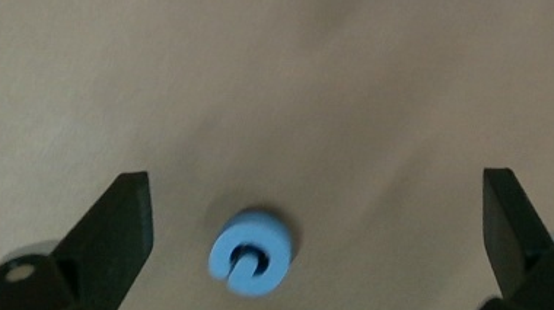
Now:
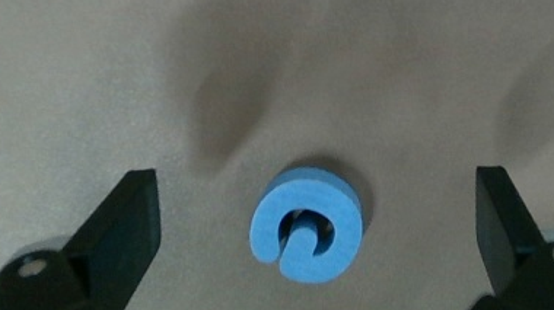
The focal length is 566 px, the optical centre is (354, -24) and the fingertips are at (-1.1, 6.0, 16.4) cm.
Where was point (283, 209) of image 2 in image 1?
[234, 243]
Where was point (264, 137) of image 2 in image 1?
[227, 187]
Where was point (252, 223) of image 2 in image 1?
[212, 250]
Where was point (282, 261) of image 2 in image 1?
[229, 278]
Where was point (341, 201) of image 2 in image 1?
[277, 240]
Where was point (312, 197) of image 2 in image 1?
[256, 236]
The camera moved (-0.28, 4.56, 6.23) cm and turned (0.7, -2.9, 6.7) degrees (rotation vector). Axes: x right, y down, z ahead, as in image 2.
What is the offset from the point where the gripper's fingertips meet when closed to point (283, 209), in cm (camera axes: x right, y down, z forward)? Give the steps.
Match in image 1: (234, 243)
Lens distortion: small
Without the rotation = (234, 243) rotated by (-0.7, 2.9, -6.7) degrees = (295, 260)
Shift in y = 260 - 209 = 51 px
Pixels from centre = 260 - (-24) = 284 px
Depth = (focal length × move down - pixels from centre × move ahead) / shift = (566 × 4.56 - 284 × 6.23) / 51 = (2580.96 - 1769.32) / 51 = 811.64 / 51 = 15.9 cm
Right of the camera = (x - centre x) × depth / focal length = (283 - 354) × 15.9 / 566 = -2.0 cm
Down from the camera = (y - centre y) × depth / focal length = (209 - (-24)) × 15.9 / 566 = 6.5 cm
From the fingertips = (right, down, depth) - fingertips = (-2.0, 6.5, 15.9) - (-1.1, 6.0, 16.4) = (-0.9, 0.5, -0.5) cm
Between the fingers? yes
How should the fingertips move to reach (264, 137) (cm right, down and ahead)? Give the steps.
Match in image 1: (227, 187)
Lens distortion: small
Without the rotation = (227, 187) rotated by (-0.7, 2.9, -6.7) degrees = (282, 205)
Shift in y = 205 - 137 = 68 px
Pixels from centre = 205 - (-24) = 229 px
Depth = (focal length × move down - pixels from centre × move ahead) / shift = (566 × 4.56 - 229 × 6.23) / 68 = (2580.96 - 1426.67) / 68 = 1154.29 / 68 = 17.0 cm
Right of the camera = (x - centre x) × depth / focal length = (264 - 354) × 17.0 / 566 = -2.7 cm
Down from the camera = (y - centre y) × depth / focal length = (137 - (-24)) × 17.0 / 566 = 4.8 cm
From the fingertips = (right, down, depth) - fingertips = (-2.7, 4.8, 17.0) - (-1.1, 6.0, 16.4) = (-1.6, -1.2, 0.6) cm
Between the fingers? maybe
